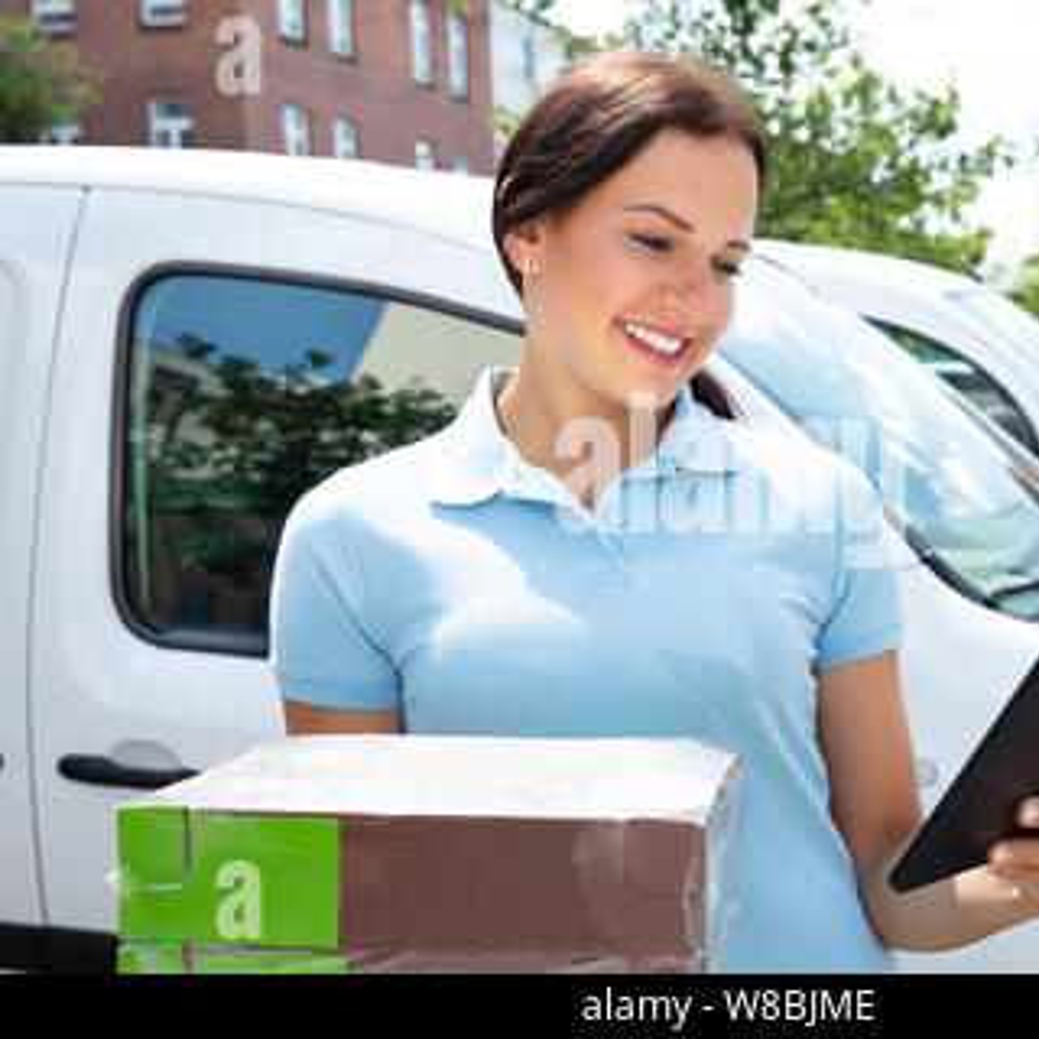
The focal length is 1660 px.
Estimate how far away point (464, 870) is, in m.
1.061
